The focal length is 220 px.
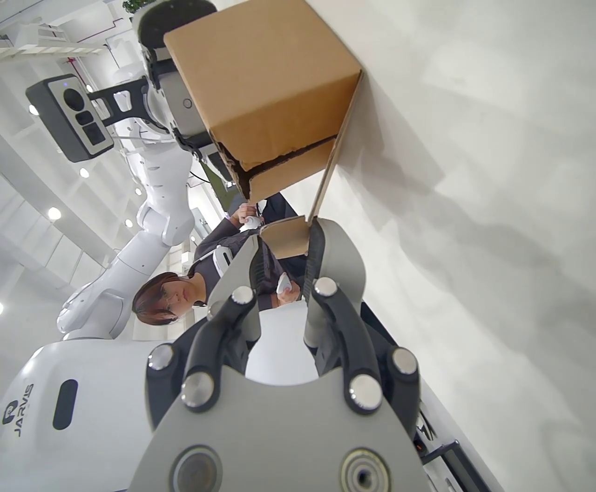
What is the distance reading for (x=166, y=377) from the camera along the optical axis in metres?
0.063

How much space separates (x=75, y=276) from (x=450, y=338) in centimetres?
629.8

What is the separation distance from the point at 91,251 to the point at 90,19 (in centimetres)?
543.1

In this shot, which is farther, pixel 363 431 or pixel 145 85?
pixel 145 85

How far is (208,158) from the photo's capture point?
0.220 m

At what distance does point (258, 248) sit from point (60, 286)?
591.4cm

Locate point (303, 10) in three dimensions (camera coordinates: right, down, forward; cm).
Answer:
(0.8, -11.8, 10.9)

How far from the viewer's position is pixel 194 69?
0.335ft

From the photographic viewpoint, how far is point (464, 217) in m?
0.088

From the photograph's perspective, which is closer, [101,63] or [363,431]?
[363,431]

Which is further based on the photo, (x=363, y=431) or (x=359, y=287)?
(x=359, y=287)

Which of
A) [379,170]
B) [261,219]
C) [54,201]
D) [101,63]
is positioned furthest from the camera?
[101,63]

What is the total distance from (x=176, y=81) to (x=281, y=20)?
0.125m

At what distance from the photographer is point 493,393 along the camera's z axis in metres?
0.112

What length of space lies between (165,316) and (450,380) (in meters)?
0.889

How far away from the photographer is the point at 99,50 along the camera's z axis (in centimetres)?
533.4

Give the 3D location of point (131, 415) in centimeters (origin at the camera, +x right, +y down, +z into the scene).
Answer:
(-23.5, 26.8, 30.6)

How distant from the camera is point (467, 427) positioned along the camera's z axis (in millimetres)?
156

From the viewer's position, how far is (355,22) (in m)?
0.093

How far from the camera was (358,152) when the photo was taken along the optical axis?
0.469ft

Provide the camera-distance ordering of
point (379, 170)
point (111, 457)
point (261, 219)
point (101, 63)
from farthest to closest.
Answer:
point (101, 63) → point (261, 219) → point (111, 457) → point (379, 170)

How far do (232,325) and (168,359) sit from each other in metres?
0.021

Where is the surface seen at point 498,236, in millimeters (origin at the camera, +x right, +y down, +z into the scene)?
(77, 1, 76)
